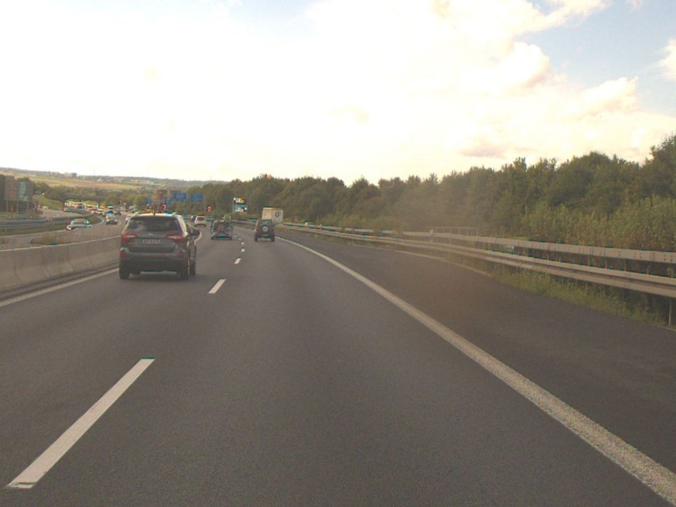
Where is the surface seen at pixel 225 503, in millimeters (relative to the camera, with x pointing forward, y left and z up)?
(6159, 622, -1317)

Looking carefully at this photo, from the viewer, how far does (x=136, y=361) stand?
12235 mm

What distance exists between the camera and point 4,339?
14.4 metres

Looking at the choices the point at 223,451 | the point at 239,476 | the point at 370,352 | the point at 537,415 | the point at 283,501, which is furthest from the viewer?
the point at 370,352

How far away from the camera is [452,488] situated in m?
6.55

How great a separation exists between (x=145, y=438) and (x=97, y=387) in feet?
8.59

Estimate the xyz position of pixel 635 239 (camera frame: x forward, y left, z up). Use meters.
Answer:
(21.88, -5.84, 0.26)

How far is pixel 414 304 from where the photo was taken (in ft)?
69.1

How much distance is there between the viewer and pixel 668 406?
9.54 m

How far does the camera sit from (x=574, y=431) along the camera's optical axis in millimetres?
8353

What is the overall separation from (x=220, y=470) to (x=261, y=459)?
44 centimetres

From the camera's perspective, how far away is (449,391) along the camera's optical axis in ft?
33.9

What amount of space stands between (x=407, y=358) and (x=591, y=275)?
1173 centimetres

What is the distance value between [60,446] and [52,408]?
152 centimetres

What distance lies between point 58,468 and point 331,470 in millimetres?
1711

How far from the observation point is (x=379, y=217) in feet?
245

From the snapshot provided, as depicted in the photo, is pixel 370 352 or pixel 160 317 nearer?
pixel 370 352

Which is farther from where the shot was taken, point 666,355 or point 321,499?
point 666,355

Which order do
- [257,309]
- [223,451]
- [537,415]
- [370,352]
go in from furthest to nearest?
1. [257,309]
2. [370,352]
3. [537,415]
4. [223,451]

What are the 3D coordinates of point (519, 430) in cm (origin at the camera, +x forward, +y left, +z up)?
(853, -138, -129)

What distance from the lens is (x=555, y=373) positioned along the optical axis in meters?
11.7

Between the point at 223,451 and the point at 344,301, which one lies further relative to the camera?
the point at 344,301

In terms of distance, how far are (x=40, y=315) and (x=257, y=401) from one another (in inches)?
362
